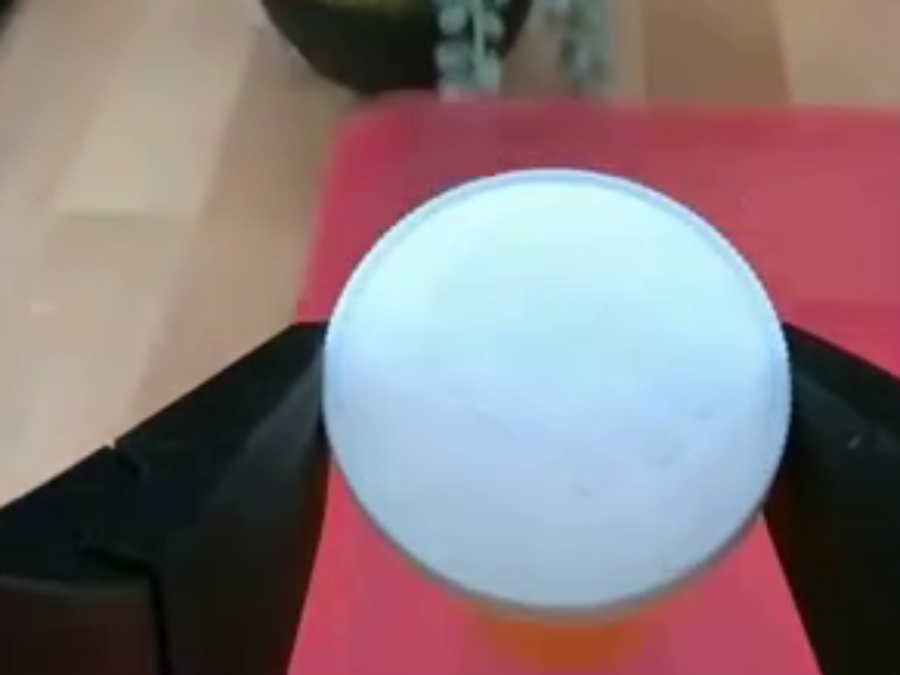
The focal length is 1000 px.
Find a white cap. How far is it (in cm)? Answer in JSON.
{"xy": [558, 385], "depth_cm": 10.0}
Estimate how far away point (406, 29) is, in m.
0.290
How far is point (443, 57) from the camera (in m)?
0.289
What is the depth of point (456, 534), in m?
0.097
